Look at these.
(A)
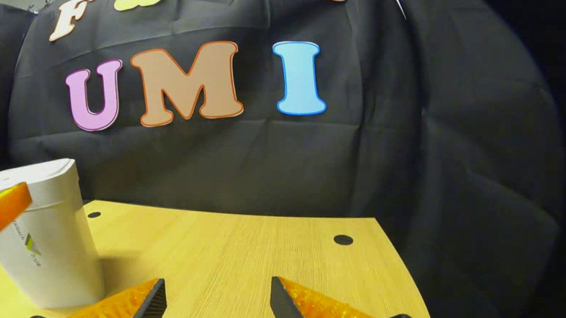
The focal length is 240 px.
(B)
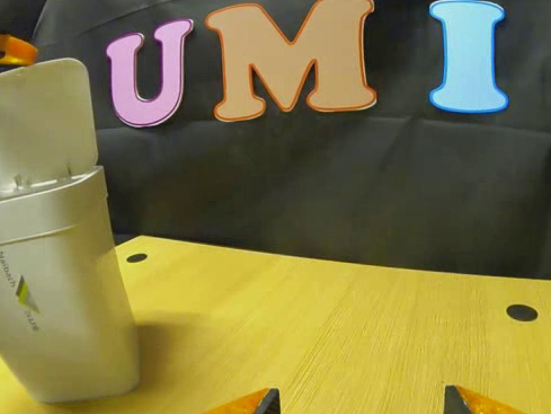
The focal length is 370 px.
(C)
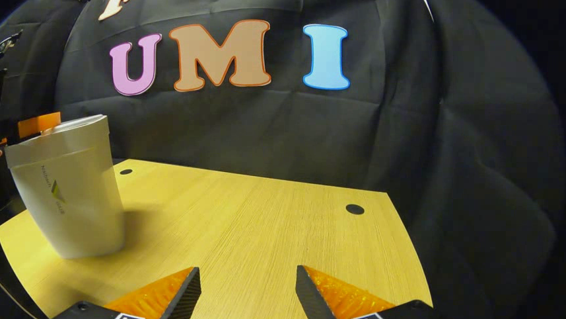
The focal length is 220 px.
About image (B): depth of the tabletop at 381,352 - 42 centimeters.
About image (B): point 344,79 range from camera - 73 centimeters.
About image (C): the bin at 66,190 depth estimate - 21 centimeters.
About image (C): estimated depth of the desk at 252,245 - 38 centimeters.
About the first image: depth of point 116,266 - 37 centimeters.
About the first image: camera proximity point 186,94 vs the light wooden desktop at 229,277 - The light wooden desktop at 229,277.
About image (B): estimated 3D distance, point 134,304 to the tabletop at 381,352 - 44 centimeters.
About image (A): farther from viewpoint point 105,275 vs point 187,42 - Point 187,42.
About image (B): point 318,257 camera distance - 84 centimeters.
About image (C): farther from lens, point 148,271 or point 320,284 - Point 148,271.
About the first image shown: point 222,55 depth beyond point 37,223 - 55 centimeters.
